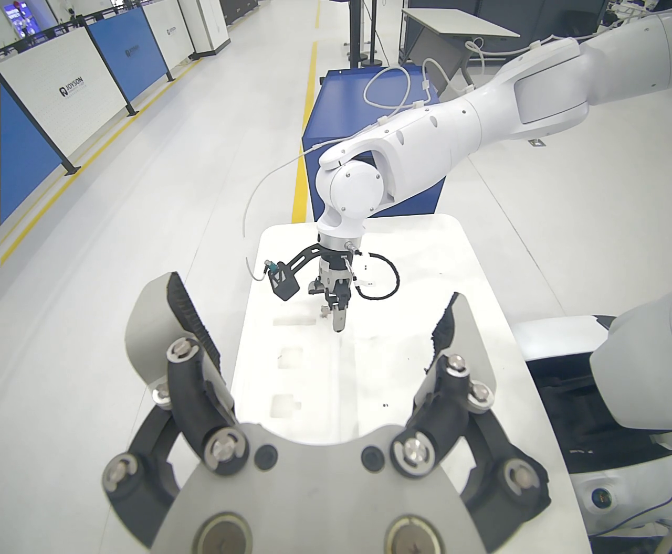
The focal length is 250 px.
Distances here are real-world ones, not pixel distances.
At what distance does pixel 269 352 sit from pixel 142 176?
102.62 inches

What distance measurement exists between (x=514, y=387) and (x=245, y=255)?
1433 mm

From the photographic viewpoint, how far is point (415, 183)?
340 mm

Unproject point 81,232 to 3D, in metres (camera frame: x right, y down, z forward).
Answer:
(-1.889, -0.387, 1.867)

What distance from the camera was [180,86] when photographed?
12.308 ft

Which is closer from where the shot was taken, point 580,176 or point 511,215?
point 511,215

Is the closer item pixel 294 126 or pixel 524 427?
pixel 524 427

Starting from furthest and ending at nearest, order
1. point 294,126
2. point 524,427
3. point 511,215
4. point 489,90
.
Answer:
point 294,126, point 511,215, point 524,427, point 489,90

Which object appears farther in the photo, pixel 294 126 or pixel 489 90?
pixel 294 126

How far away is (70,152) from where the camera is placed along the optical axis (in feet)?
8.24

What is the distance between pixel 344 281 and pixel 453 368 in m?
0.36

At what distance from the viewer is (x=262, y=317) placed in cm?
56.6

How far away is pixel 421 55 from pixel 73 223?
3.54 m

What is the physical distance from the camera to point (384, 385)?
0.49 m

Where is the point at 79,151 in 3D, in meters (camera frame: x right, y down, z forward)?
(-2.744, -1.468, 2.629)

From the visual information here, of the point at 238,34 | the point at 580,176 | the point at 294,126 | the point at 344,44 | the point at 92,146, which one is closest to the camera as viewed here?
the point at 580,176

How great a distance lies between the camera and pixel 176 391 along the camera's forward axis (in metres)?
0.07

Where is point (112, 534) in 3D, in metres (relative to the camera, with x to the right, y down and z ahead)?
(-0.793, 0.957, 0.823)

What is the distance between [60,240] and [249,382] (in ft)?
7.91

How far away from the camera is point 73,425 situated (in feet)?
3.47

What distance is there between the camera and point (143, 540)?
0.164ft

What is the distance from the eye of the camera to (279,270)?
15.92 inches

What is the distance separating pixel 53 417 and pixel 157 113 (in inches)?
145.70
